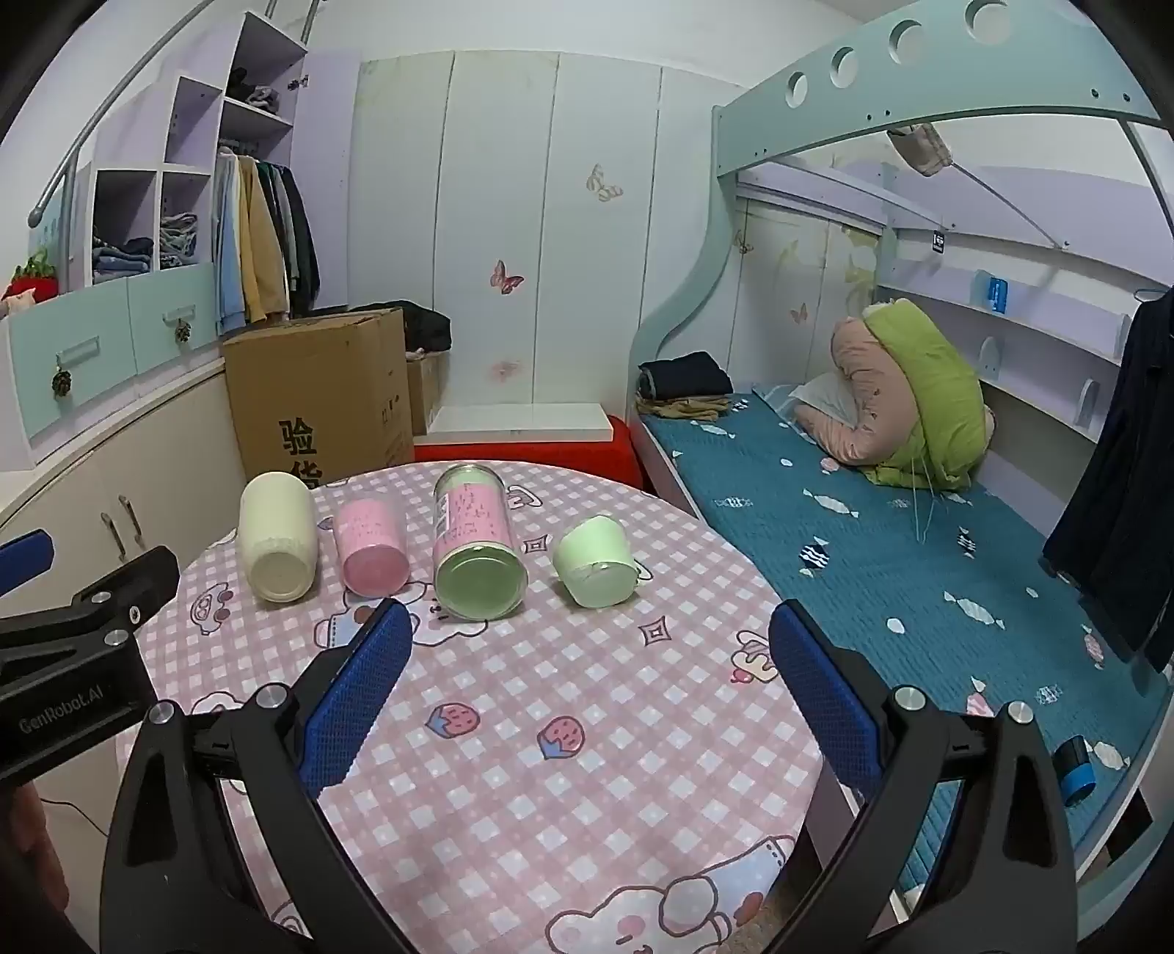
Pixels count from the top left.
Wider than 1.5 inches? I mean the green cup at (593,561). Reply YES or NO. YES
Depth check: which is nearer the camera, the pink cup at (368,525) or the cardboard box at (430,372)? The pink cup
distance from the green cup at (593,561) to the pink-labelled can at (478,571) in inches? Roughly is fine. 3 inches
